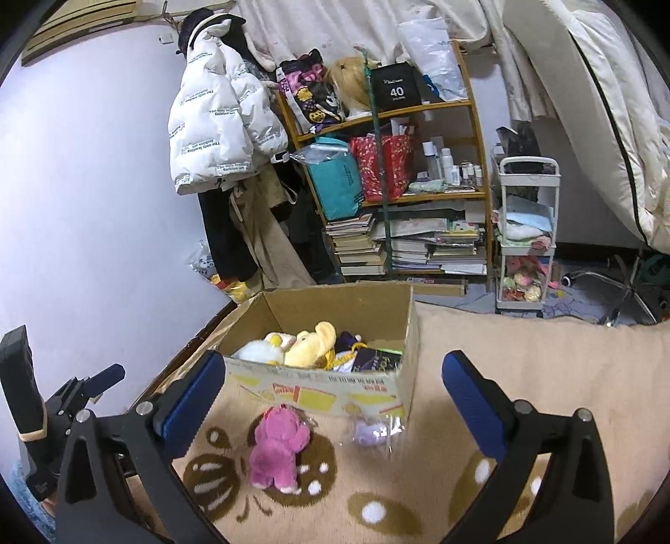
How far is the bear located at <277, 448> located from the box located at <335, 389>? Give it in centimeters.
10.6

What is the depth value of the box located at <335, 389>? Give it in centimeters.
25.5

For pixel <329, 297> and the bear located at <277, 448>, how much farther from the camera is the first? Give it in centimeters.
12.7

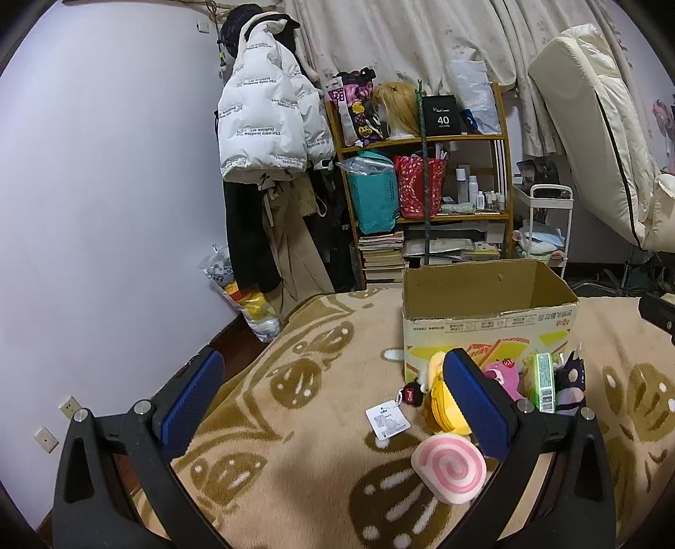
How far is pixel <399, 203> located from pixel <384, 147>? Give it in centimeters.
24.2

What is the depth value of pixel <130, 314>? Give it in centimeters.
77.1

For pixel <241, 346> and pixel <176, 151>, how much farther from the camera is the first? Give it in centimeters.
34.1

